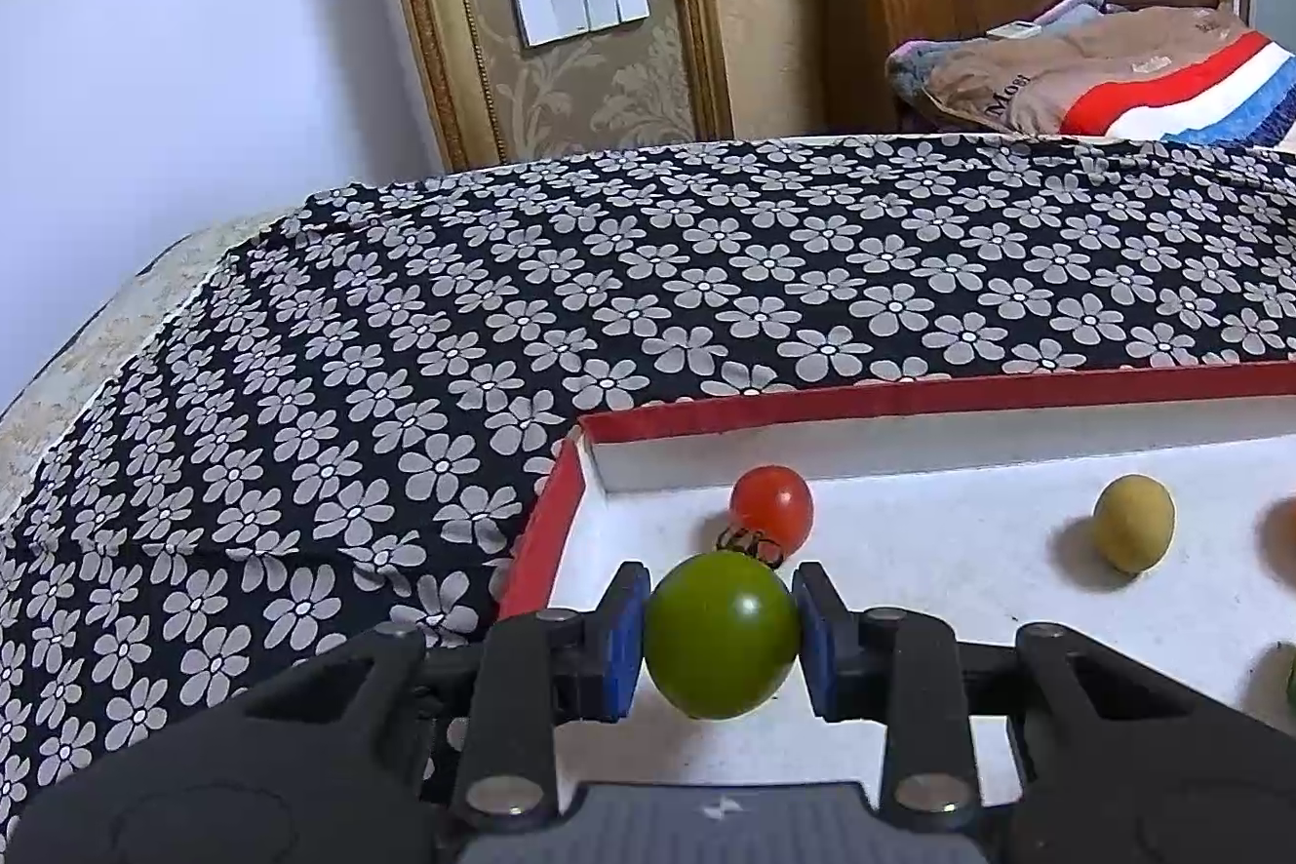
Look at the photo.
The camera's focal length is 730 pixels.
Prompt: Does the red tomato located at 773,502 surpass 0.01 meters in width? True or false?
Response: True

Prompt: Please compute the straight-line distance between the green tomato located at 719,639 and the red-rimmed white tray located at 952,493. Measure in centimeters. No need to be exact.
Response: 13 centimeters

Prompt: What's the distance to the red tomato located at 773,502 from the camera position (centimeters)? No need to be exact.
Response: 21 centimeters

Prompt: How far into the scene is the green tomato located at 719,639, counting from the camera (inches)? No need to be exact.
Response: 5 inches

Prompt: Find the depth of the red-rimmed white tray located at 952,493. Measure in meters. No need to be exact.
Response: 0.23 meters

